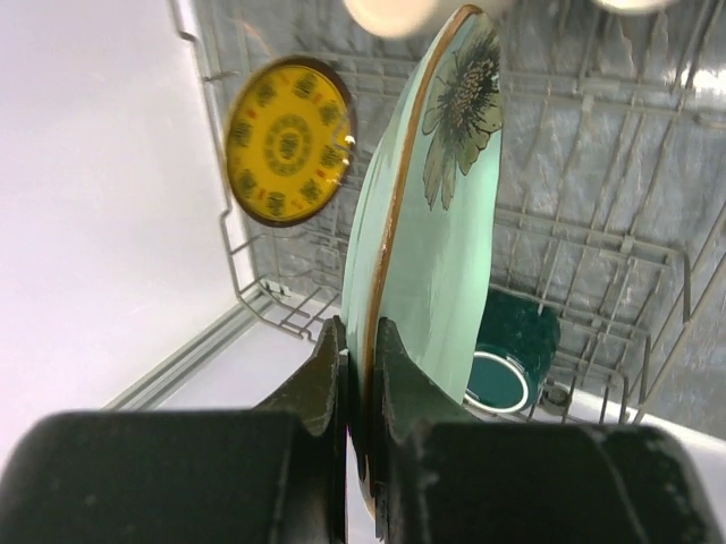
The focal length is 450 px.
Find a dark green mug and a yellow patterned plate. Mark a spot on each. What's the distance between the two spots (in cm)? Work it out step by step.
Dark green mug: pixel (517, 339), depth ≈ 38.8 cm
Yellow patterned plate: pixel (290, 125), depth ≈ 40.0 cm
Offset across the image ≈ 27.7 cm
Depth offset = 40.0 - 38.8 = 1.2 cm
Total distance = sqrt(offset across the image^2 + depth offset^2) = sqrt(27.7^2 + 1.2^2) = 27.7 cm
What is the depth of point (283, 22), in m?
0.425
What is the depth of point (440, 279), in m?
0.212
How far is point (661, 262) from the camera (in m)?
0.357
